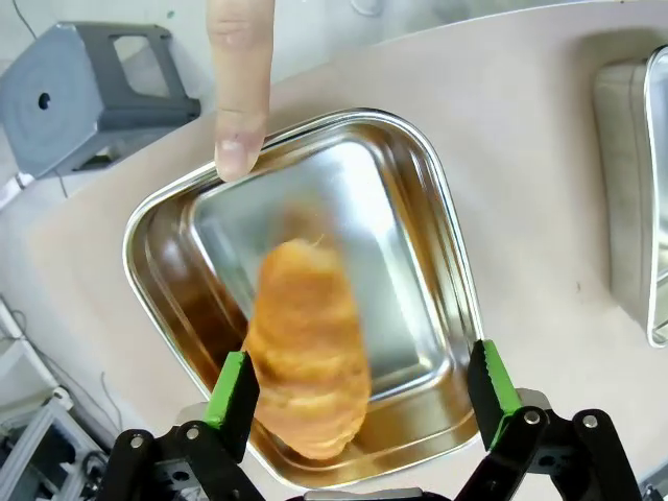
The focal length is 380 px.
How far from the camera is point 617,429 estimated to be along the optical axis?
0.286 m

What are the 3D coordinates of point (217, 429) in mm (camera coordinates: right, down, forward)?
(-33, 49, 97)

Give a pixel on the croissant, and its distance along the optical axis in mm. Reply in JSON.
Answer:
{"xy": [309, 365], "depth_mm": 149}

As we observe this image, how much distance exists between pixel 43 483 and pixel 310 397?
1675mm

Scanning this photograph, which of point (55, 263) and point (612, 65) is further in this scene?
point (55, 263)

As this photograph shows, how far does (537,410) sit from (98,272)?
22.2 cm

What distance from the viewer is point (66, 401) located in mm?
1320

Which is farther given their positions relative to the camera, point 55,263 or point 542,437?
point 55,263

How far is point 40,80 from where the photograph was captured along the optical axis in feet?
1.672

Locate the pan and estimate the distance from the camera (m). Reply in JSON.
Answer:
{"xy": [438, 197], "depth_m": 0.131}

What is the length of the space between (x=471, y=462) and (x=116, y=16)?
4.351ft

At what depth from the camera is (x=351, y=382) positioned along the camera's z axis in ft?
0.518

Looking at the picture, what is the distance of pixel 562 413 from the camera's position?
0.261 m

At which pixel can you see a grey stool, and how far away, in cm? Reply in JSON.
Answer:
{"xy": [94, 95], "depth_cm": 53.9}

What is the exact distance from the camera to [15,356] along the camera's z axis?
47.11 inches

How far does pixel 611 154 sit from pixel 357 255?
15.5cm

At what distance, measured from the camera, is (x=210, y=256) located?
0.190m

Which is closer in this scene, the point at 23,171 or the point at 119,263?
the point at 119,263

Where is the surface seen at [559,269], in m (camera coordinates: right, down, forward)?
(0.141, 0.009, 0.208)

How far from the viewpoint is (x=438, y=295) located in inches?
7.92
